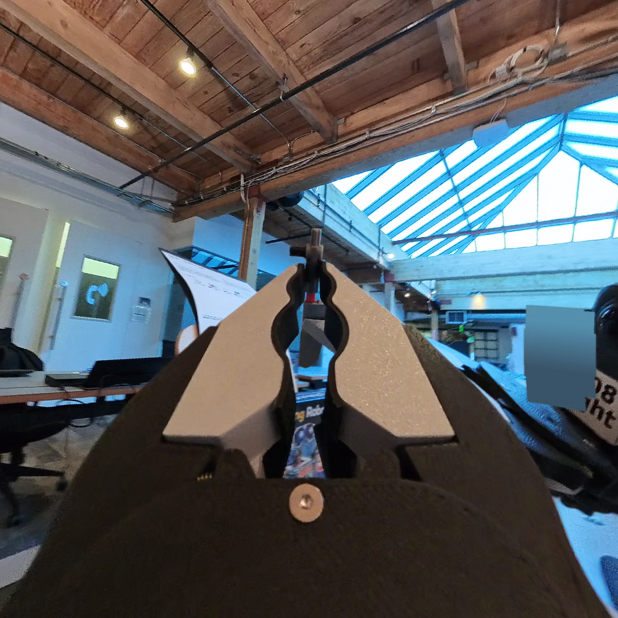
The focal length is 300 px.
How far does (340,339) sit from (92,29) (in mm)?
3639

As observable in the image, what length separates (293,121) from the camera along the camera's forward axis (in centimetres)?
318.5

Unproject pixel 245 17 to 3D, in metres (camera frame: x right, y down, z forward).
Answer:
(-0.458, -2.101, 2.043)

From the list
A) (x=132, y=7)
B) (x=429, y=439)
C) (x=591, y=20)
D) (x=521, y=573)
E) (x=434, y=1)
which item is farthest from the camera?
(x=132, y=7)

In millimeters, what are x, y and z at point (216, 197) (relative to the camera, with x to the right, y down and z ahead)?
(-1338, -1635, 4264)

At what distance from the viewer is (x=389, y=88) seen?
266.9 cm

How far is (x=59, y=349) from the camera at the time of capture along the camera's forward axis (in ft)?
12.12

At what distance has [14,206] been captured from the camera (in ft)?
11.01

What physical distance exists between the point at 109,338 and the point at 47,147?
246.9cm

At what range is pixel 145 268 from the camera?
456.6 cm

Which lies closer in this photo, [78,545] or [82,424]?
[78,545]

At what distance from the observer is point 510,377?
0.620ft

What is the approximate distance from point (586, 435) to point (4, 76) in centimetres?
471.2

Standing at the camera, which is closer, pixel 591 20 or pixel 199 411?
pixel 199 411

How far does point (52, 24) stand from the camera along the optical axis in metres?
2.13

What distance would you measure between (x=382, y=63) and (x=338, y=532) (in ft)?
10.72

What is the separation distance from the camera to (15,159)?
3365 millimetres

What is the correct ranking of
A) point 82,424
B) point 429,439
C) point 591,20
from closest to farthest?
1. point 429,439
2. point 591,20
3. point 82,424

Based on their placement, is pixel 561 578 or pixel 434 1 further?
pixel 434 1

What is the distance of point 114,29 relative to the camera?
7.717 feet

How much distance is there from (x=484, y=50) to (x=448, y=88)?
0.33m

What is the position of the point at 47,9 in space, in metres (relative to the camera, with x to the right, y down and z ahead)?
(-1.908, -2.195, 2.109)

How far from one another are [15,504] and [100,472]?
2412mm
